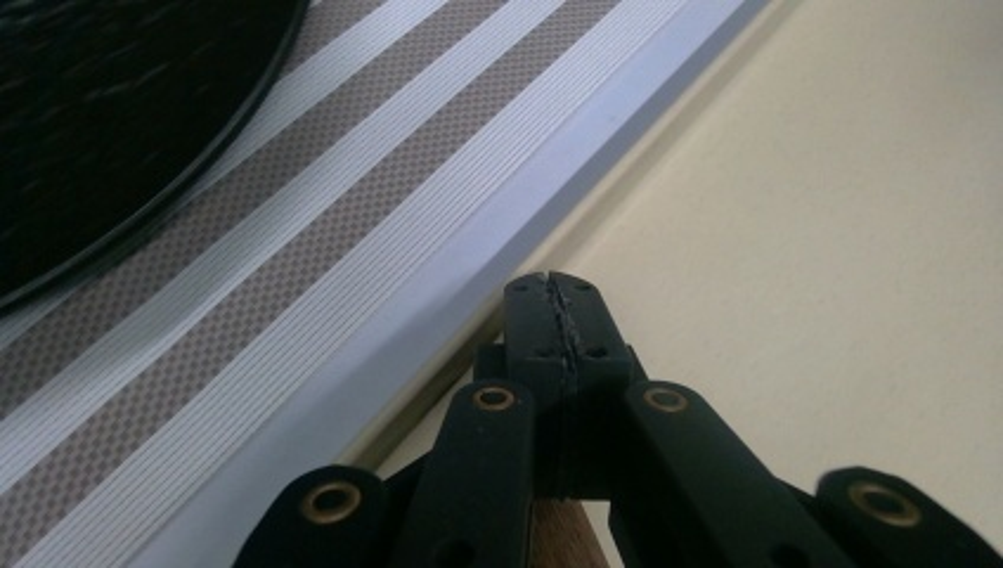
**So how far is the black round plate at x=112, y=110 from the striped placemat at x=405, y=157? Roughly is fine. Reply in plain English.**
The real-world distance between the black round plate at x=112, y=110 and the striped placemat at x=405, y=157 is approximately 6 centimetres.

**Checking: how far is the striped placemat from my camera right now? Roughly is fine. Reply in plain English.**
In this image, the depth of the striped placemat is roughly 13 centimetres.

